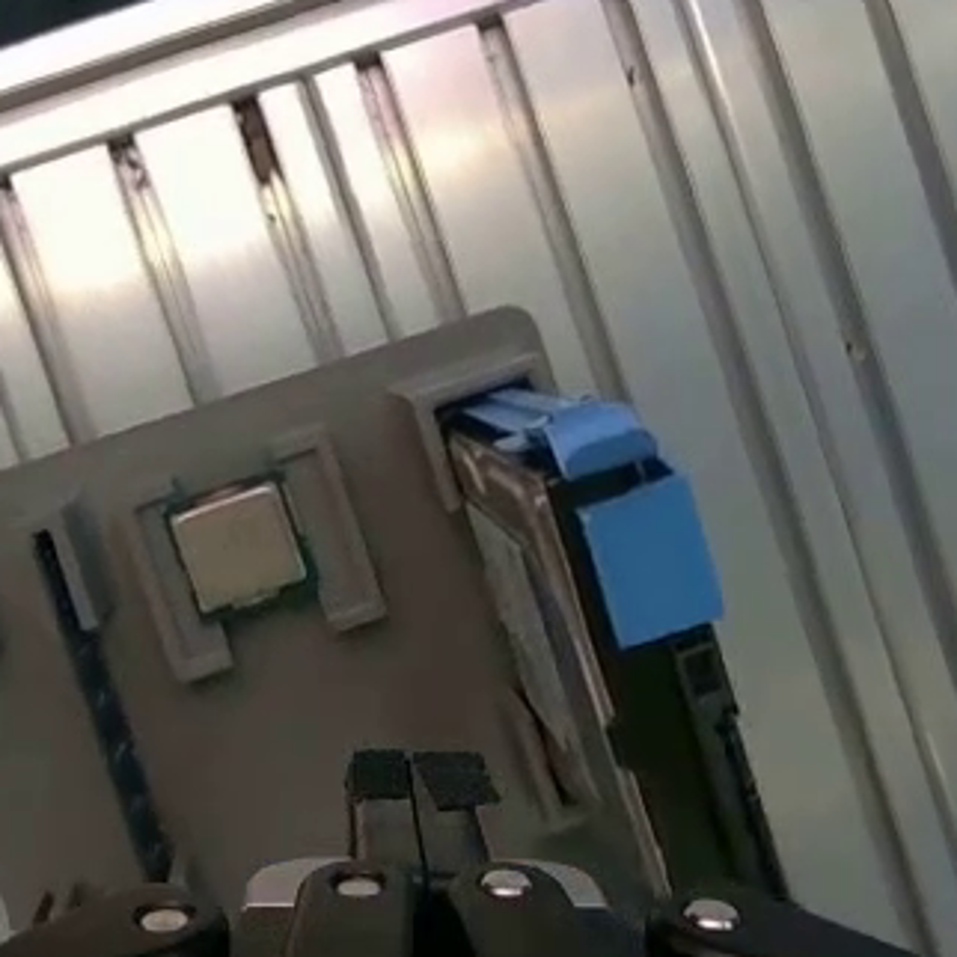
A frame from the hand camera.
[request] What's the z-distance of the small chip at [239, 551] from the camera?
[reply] 342 mm
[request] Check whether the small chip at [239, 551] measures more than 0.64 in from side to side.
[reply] yes
